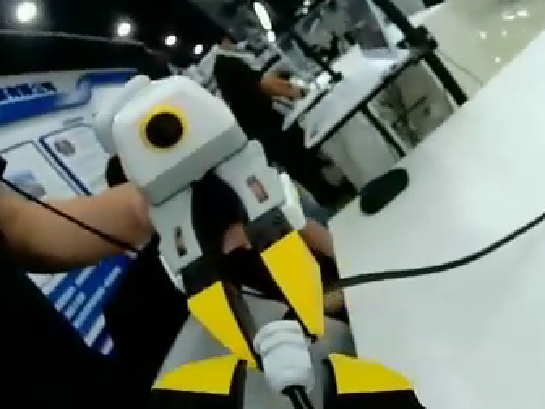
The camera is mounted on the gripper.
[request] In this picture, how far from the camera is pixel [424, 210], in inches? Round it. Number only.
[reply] 18
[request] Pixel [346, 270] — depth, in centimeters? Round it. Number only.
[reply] 49
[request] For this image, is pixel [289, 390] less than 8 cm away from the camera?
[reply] No
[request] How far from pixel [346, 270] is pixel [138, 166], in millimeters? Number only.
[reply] 375
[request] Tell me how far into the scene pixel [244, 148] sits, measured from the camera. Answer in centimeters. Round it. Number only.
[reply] 20
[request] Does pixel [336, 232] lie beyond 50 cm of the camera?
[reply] Yes
